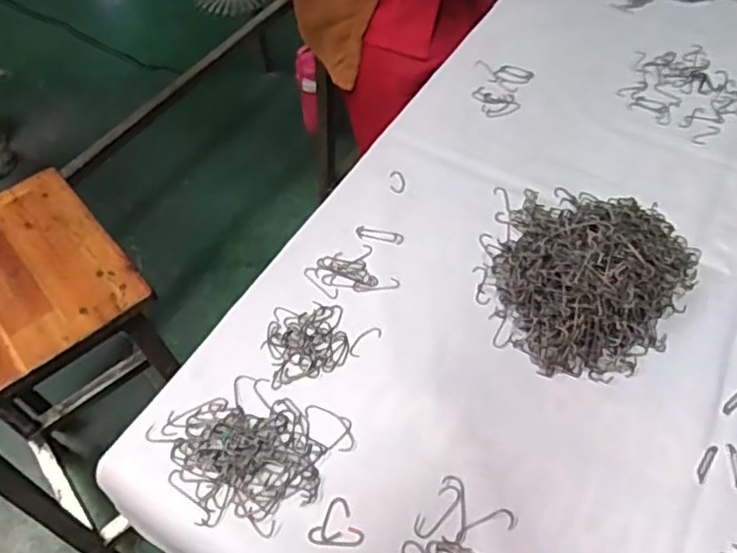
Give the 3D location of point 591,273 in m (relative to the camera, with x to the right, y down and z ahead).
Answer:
(0.174, -0.002, 0.487)

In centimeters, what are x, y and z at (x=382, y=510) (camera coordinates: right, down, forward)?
(1.0, 16.7, 44.3)

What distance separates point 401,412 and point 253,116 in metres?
1.577

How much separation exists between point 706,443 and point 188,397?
0.398 meters

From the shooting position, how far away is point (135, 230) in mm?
1616

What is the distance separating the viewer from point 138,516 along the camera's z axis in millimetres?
443

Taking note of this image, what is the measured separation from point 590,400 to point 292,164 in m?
1.463

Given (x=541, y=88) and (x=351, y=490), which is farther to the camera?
(x=541, y=88)

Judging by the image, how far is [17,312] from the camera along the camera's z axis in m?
0.747

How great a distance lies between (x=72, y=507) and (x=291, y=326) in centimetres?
85.4

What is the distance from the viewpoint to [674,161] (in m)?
0.621

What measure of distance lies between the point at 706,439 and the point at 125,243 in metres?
1.421

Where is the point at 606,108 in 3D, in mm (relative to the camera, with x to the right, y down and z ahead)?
(257, -182, 673)

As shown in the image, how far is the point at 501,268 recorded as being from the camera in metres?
0.550

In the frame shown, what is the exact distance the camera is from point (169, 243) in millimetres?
1577

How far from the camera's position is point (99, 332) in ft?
2.402

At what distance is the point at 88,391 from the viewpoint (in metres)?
1.227

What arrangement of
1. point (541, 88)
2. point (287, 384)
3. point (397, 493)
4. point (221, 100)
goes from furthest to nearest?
point (221, 100)
point (541, 88)
point (287, 384)
point (397, 493)

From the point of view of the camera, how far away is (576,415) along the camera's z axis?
483 mm

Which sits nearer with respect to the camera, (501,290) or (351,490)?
(351,490)

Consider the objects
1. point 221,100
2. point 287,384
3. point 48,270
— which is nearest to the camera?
point 287,384

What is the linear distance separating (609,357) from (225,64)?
1.703 m

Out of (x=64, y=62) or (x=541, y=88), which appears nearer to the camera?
(x=541, y=88)
